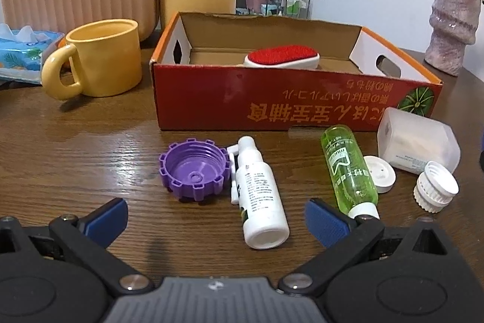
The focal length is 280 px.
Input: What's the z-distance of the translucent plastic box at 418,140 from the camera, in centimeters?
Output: approximately 21.3cm
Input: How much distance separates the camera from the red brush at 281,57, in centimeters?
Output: approximately 36.4cm
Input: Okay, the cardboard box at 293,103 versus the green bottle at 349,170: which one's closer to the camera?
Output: the green bottle
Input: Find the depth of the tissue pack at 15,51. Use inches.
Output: approximately 12.4in
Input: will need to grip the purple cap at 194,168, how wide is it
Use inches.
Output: approximately 2.0in
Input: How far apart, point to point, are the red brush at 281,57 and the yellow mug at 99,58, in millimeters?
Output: approximately 234mm
